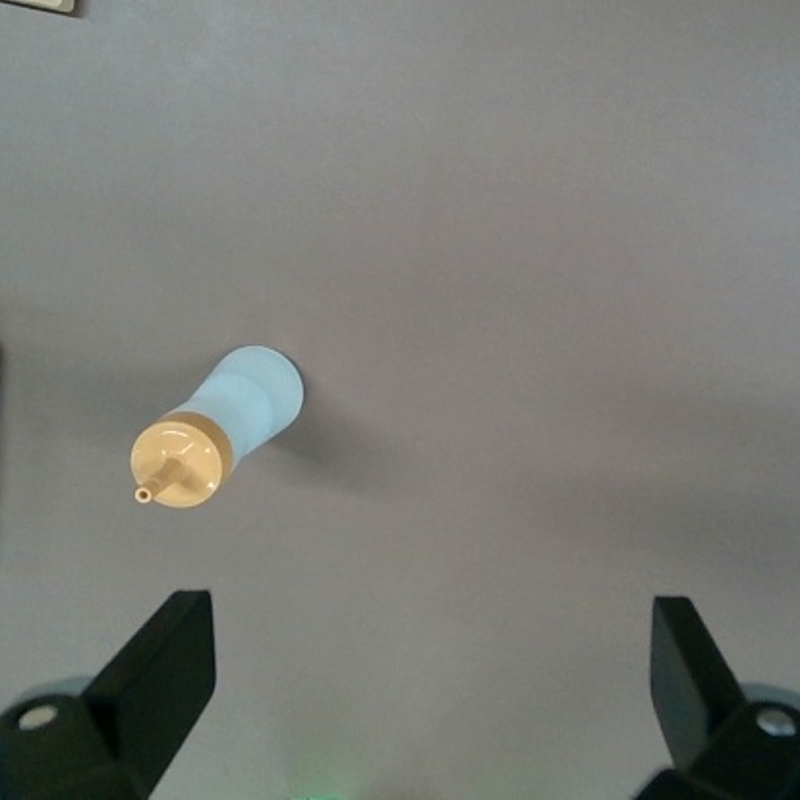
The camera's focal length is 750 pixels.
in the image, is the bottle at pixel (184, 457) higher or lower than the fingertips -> Higher.
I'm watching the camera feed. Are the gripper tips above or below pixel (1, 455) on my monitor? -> Below.
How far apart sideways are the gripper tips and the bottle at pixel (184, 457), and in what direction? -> Left 6.2 in.
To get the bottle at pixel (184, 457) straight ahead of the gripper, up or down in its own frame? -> Down.
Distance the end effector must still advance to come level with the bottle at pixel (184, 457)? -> 10.1 in.
